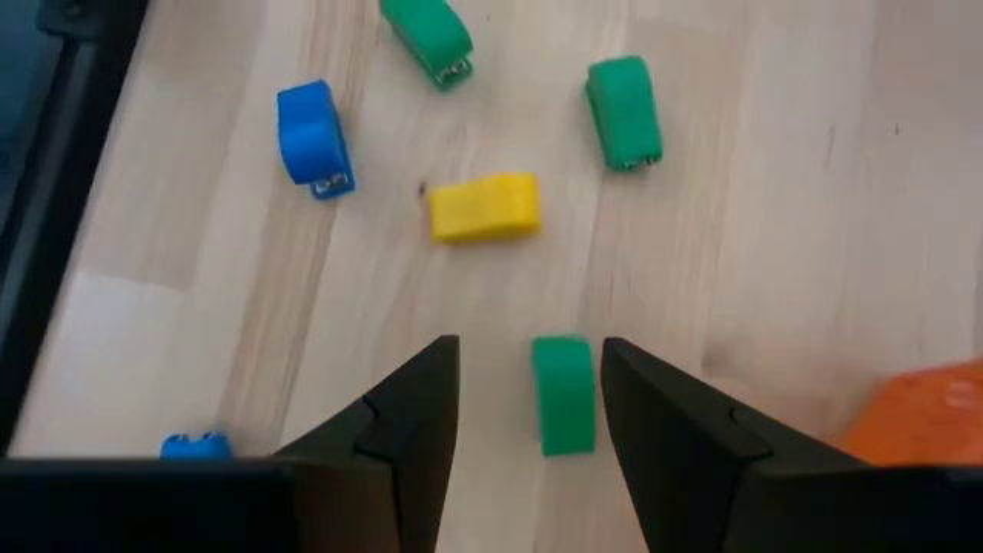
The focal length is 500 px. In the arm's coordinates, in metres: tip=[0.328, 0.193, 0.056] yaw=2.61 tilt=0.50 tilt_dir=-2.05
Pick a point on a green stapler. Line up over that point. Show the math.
Green stapler: pixel (564, 394)
Going straight down, the gripper lands at: (523, 355)
Gap right in the image ≈ 0.012 m
Gap up in the image ≈ -0.012 m
Image right, in the arm's axes = (cos(yaw), sin(yaw)) = (cos(2.61), sin(2.61)) = (-0.862, 0.507)
Image up, in the arm's axes = (-sin(yaw), cos(yaw)) = (-0.507, -0.862)
Move = gap right × image right + gap up × image up = 0.012 × (-0.862, 0.507) + (-0.012) × (-0.507, -0.862) = (-0.004, 0.016) m
New position = tip + move = (0.328, 0.193) + (-0.004, 0.016) = (0.324, 0.209) m
Length of the move = √((-0.004)² + 0.016²) = 0.016 m
Lined up before moving (within 0.02 m)? 0.016 < 0.02, so yes
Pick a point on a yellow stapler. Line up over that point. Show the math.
Yellow stapler: pixel (484, 208)
Going straight down, the gripper lands at: (523, 355)
Gap right in the image ≈ -0.013 m
Gap up in the image ≈ 0.047 m
Image right, in the arm's axes = (cos(yaw), sin(yaw)) = (cos(2.61), sin(2.61)) = (-0.862, 0.507)
Image up, in the arm's axes = (-sin(yaw), cos(yaw)) = (-0.507, -0.862)
Move = gap right × image right + gap up × image up = -0.013 × (-0.862, 0.507) + 0.047 × (-0.507, -0.862) = (-0.013, -0.047) m
New position = tip + move = (0.328, 0.193) + (-0.013, -0.047) = (0.315, 0.146) m
Length of the move = √((-0.013)² + (-0.047)²) = 0.049 m
Lined up before moving (within 0.02 m)? 0.049 ≥ 0.02, so no
